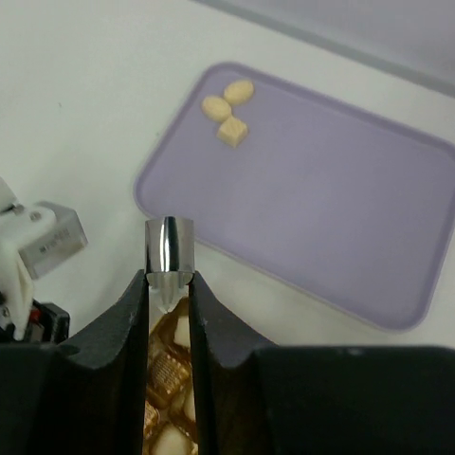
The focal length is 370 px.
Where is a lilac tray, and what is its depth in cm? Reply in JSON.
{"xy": [336, 198], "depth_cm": 38.8}
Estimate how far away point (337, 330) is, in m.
0.34
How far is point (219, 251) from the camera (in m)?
0.38
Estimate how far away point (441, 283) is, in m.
0.35
